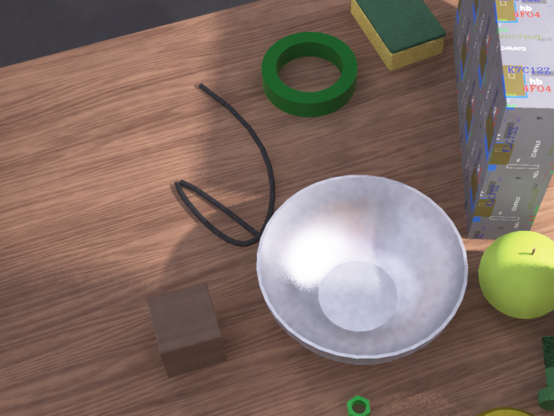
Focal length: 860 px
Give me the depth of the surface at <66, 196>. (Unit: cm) Around 92 centimetres.
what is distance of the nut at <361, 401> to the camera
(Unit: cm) Around 78 centimetres.
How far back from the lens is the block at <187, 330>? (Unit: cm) Around 77 centimetres.
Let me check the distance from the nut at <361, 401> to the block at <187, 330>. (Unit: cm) Around 17 centimetres.
